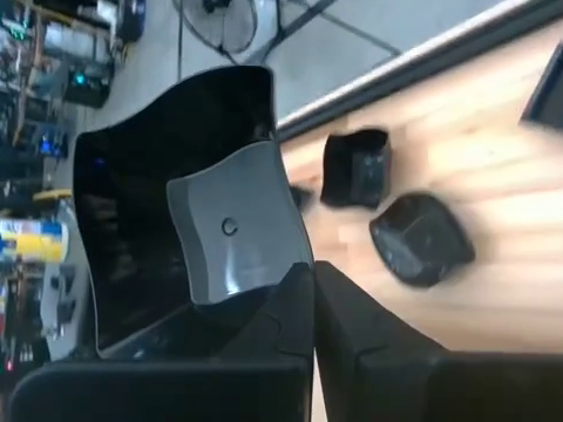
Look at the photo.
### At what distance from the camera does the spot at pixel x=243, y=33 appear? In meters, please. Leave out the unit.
2.025

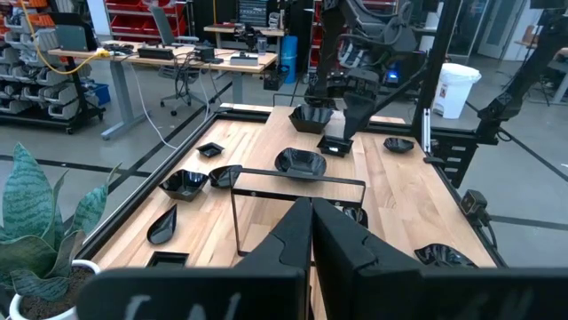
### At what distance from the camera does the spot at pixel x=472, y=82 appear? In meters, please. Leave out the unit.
3.375

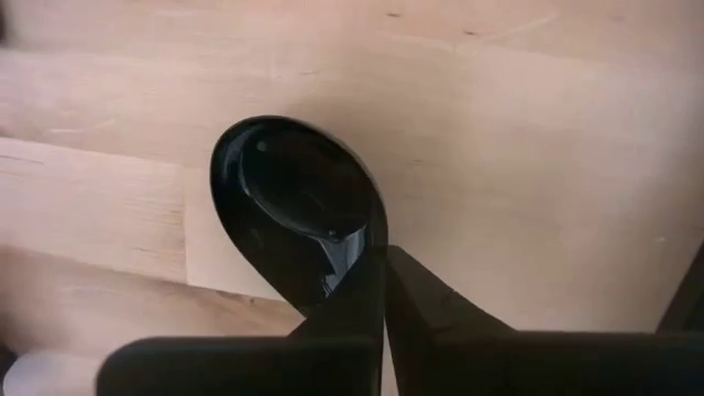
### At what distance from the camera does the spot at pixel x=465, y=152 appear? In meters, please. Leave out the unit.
0.103

